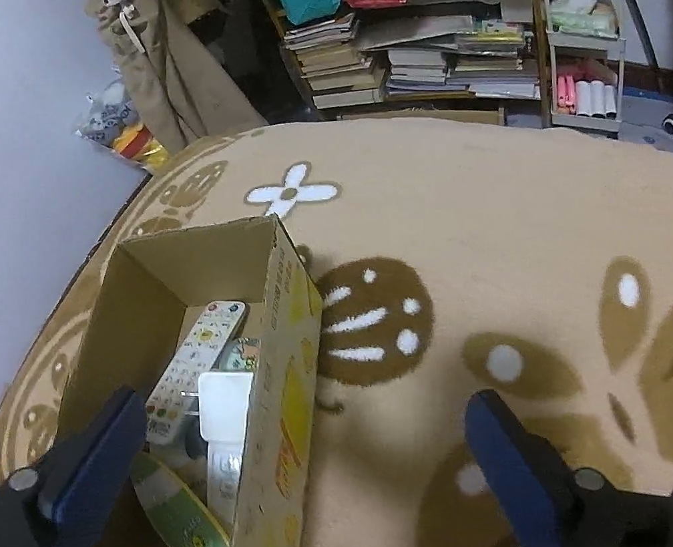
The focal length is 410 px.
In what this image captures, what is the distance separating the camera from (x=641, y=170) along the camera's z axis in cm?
31.8

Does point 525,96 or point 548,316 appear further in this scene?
point 525,96

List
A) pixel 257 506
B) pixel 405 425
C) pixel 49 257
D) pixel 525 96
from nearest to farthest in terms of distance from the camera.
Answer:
pixel 257 506
pixel 405 425
pixel 525 96
pixel 49 257

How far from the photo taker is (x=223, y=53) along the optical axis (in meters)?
1.080

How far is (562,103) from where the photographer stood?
88.5 centimetres

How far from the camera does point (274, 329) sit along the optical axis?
23.3cm

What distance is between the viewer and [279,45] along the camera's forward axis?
101.9 centimetres

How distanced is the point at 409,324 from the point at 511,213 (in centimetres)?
13.9

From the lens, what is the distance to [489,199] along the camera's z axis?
35.5 centimetres

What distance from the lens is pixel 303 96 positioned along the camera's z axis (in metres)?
1.155

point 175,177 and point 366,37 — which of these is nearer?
point 175,177

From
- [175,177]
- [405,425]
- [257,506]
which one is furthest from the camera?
[175,177]

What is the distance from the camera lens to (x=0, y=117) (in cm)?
81.7

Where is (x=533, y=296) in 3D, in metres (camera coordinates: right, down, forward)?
(0.151, 0.017, 0.290)

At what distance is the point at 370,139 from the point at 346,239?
0.154 m

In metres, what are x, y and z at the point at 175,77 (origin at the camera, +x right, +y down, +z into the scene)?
(-0.446, -0.561, 1.009)

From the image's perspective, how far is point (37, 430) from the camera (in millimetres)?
367

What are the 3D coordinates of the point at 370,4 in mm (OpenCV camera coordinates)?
(86, -602, 780)

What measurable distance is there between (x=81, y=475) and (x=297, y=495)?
0.200 m

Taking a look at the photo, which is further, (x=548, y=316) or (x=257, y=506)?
(x=548, y=316)

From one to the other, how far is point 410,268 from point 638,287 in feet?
0.636

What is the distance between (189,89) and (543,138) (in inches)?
39.58

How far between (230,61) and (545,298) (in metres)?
1.168
